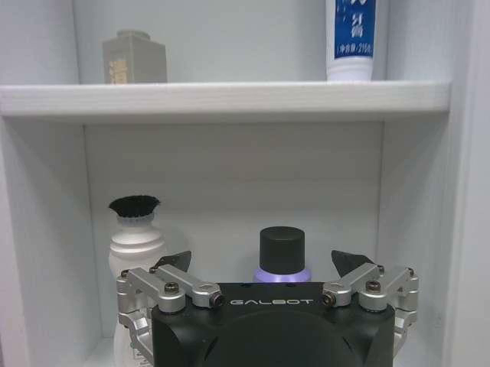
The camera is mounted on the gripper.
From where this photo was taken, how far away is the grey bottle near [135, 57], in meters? 0.205 m
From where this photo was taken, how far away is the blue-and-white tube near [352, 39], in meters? 0.212 m
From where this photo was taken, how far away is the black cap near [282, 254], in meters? 0.213 m
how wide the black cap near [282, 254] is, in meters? 0.032 m
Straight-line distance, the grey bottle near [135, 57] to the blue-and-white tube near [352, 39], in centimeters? 15.2 cm
